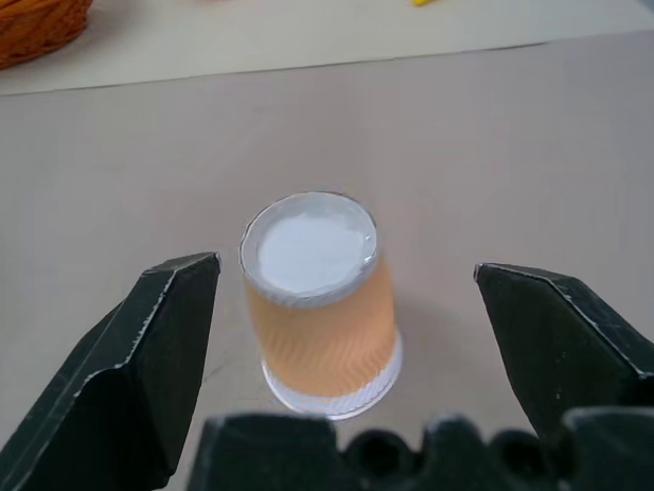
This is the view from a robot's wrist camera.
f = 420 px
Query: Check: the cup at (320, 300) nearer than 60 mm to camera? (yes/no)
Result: no
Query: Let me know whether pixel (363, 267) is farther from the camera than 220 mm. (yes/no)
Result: no
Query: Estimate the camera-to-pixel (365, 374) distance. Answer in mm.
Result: about 186 mm
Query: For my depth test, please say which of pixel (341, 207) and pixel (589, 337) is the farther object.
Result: pixel (341, 207)
